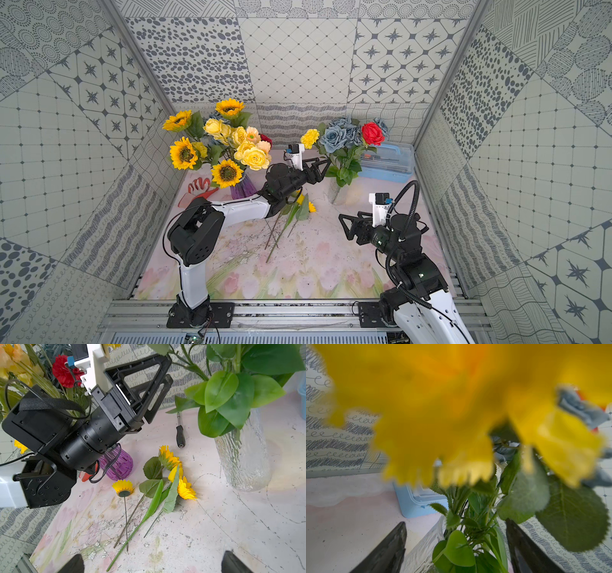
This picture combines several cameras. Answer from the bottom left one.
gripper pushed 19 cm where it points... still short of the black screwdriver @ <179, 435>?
yes

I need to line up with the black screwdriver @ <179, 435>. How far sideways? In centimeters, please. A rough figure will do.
right 9 cm

